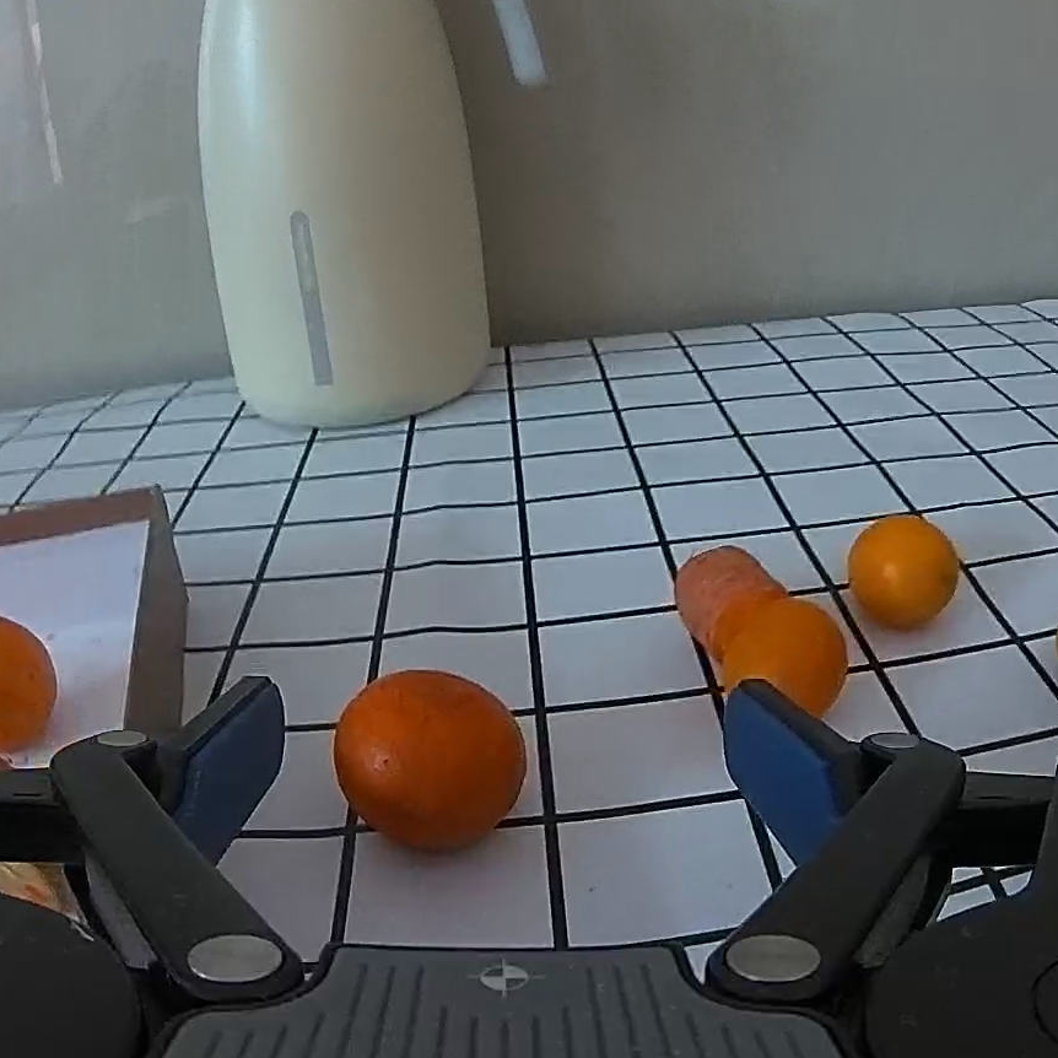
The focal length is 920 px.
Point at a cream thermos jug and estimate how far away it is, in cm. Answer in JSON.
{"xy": [332, 120], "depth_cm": 37.7}
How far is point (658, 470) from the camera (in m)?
0.37
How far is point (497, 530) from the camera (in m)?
0.34
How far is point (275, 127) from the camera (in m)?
0.38
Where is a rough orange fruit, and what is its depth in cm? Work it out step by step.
Position in the image: (427, 748)
Edges: (341, 715), (515, 802)
Span in the image = √((515 − 341)² + (802 − 715)²) = 195 px
True span ≈ 4.3 cm
Distance = focal length × true span ÷ span in the image = 920 × 4.3 ÷ 195 = 20.3 cm
